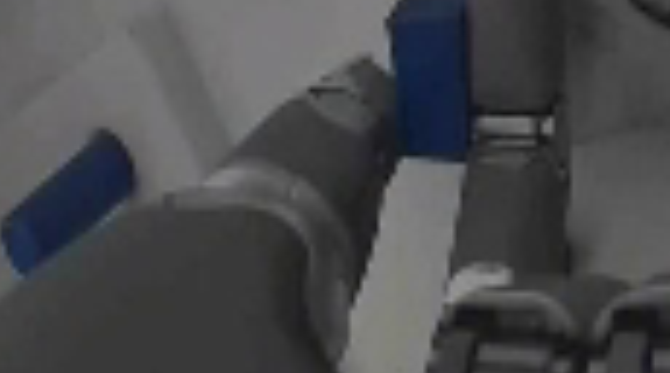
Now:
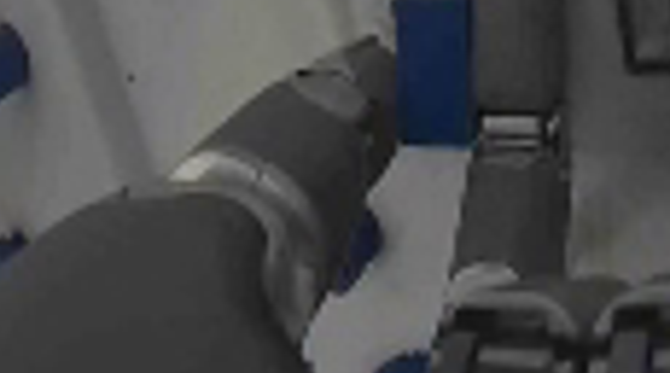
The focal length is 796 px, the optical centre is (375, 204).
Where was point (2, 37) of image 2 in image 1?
[99, 145]
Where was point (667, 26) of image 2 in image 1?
out of view
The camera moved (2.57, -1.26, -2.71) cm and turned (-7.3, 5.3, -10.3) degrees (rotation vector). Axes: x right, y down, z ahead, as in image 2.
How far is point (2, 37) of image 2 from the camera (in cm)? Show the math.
Match in image 1: (99, 145)
Lens distortion: too large to triangulate
Estimated depth ≈ 22.1 cm
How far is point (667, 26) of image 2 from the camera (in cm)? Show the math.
Match in image 1: out of view, so can't triangulate
Estimated depth ≈ 13.0 cm
